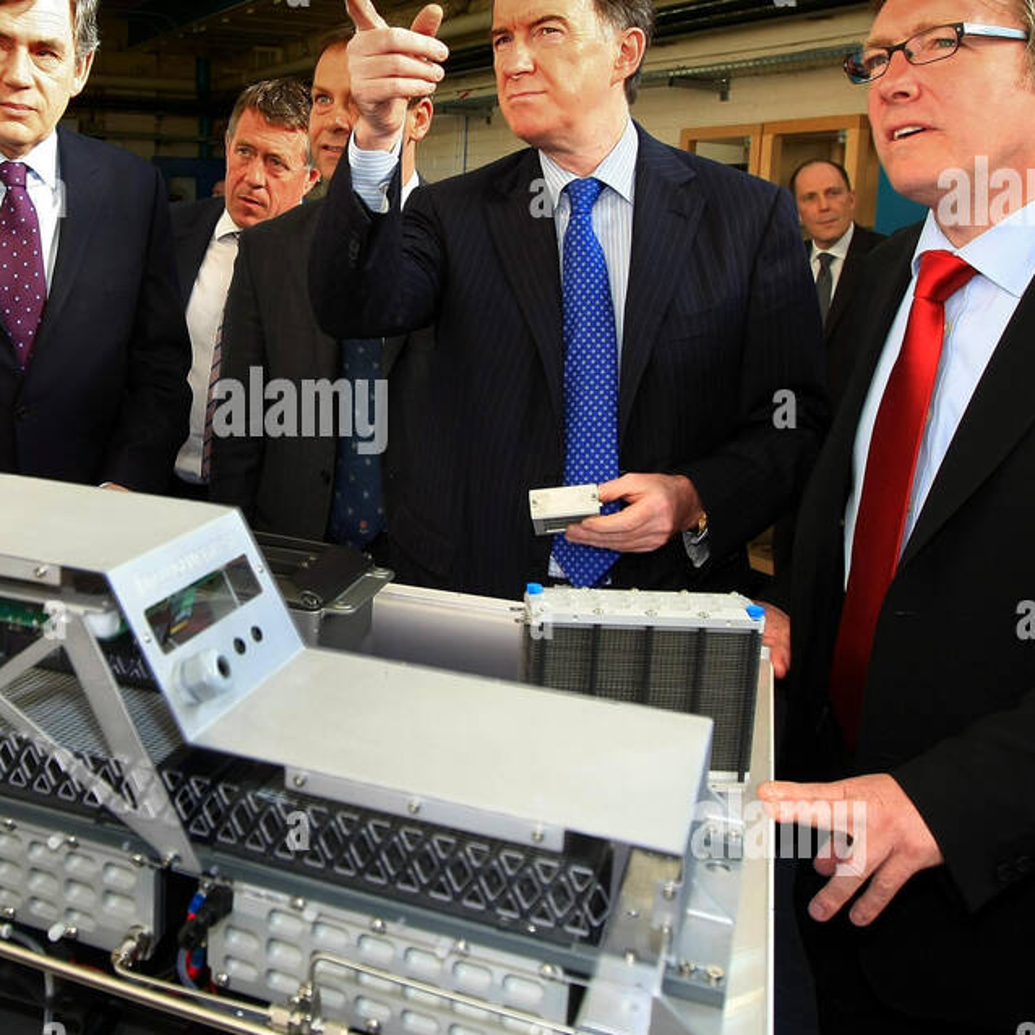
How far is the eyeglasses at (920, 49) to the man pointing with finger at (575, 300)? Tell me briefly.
0.5 m
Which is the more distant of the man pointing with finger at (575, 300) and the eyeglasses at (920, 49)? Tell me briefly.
I think the man pointing with finger.
